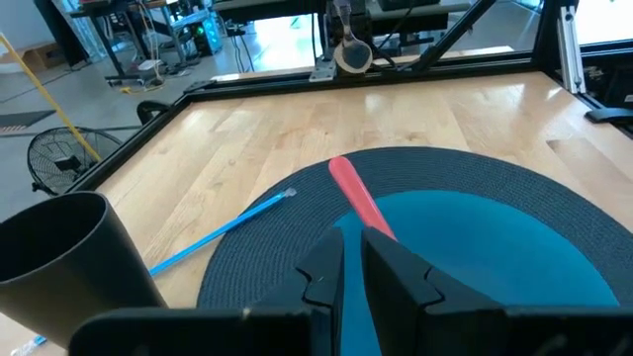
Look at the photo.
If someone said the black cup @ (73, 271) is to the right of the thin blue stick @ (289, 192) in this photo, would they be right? no
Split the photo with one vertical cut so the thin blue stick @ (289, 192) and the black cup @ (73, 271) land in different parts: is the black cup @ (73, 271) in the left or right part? left
